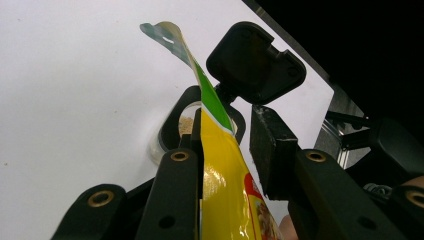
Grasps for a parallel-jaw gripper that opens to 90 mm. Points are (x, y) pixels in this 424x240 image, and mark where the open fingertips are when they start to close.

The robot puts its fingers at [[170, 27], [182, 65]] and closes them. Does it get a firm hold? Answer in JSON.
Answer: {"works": false, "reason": "too_narrow"}

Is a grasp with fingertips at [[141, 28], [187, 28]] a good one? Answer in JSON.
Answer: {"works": true}

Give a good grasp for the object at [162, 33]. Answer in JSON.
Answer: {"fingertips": [[141, 33], [187, 26]]}

